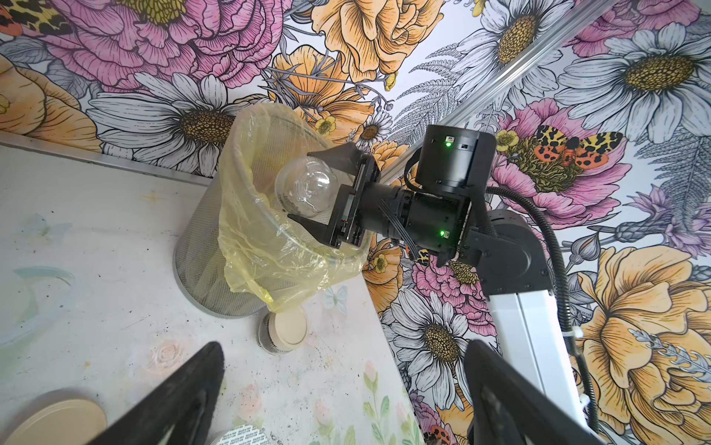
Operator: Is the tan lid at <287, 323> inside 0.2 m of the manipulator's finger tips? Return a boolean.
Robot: false
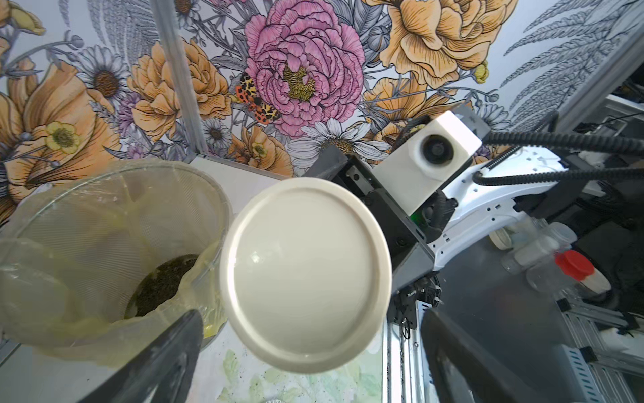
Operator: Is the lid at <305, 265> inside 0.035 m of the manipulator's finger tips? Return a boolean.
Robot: true
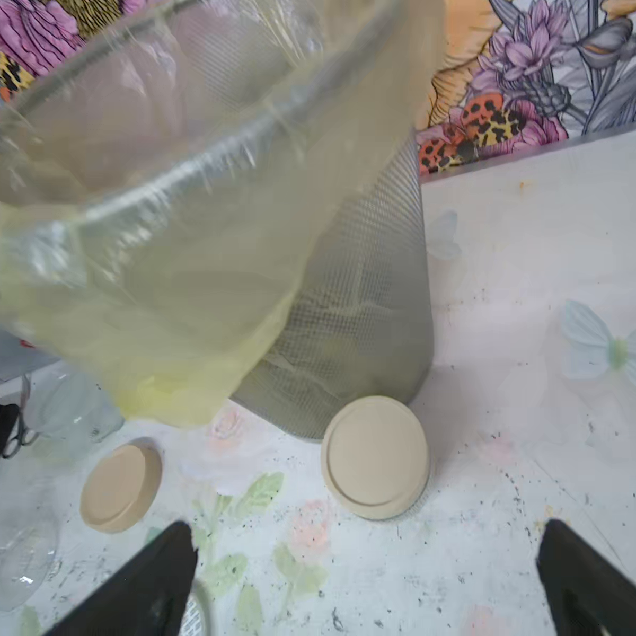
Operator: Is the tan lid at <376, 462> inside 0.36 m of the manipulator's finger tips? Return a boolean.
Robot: true
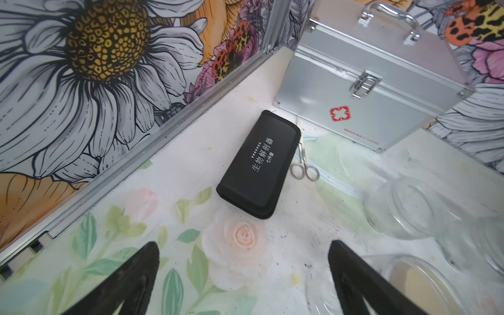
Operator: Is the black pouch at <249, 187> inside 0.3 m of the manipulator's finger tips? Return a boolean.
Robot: true
